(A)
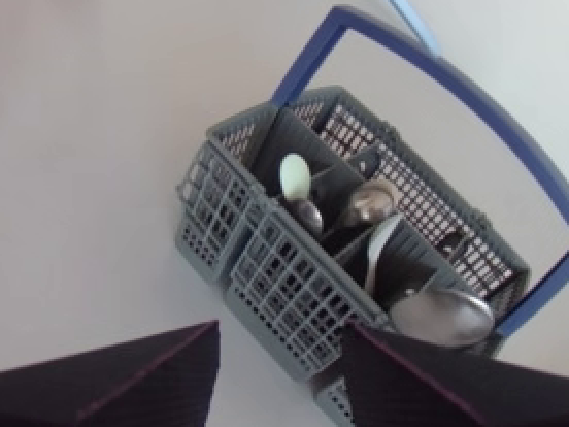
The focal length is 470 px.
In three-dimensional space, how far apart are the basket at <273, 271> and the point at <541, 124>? Roughly 62.8 centimeters.
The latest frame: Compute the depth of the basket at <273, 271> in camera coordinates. Around 29.4 centimeters.
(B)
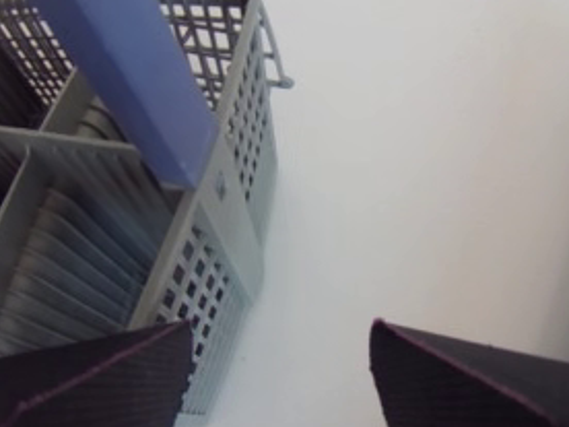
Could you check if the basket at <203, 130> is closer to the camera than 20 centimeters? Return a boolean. true
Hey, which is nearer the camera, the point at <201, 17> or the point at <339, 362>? Going with the point at <201, 17>.
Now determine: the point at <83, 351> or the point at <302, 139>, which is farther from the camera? My answer is the point at <302, 139>.
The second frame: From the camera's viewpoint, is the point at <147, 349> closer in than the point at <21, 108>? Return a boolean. true
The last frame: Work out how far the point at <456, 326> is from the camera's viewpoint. That's 20.5 centimeters.
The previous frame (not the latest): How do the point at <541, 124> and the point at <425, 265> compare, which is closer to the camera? The point at <425, 265> is in front.
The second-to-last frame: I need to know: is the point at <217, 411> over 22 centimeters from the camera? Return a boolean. true
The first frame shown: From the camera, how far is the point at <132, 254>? It's roughly 34.4 centimeters from the lens.
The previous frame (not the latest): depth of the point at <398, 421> About 8.7 centimeters.
